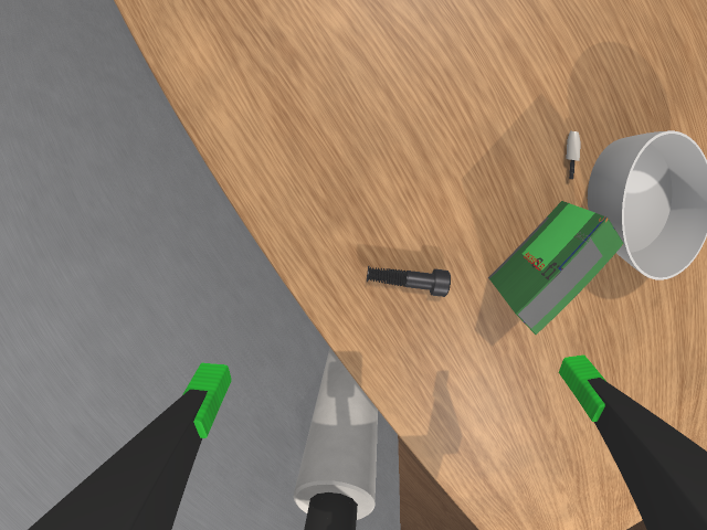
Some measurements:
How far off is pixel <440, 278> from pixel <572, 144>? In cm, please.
13.4 centimeters

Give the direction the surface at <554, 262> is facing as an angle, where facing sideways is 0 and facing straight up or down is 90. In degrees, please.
0 deg

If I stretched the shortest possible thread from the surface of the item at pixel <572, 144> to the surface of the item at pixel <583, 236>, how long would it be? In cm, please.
1.7 centimeters

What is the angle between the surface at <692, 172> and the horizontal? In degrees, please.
84 deg

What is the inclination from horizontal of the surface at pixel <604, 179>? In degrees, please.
83 deg

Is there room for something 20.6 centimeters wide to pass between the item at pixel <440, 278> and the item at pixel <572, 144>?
no

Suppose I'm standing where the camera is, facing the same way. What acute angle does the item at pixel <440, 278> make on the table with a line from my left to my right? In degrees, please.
6 deg

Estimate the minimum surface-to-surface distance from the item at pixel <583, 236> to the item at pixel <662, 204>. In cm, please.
0.6 centimeters

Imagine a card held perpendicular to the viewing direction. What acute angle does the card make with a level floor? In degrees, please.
19 deg

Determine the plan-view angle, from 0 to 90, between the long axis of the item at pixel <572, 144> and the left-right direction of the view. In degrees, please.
90 deg

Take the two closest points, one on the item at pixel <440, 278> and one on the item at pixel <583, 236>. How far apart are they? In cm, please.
3.2 centimeters

